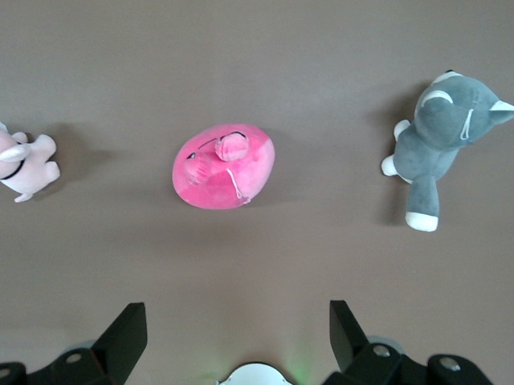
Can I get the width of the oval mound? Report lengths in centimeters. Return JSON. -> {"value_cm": 17.0}
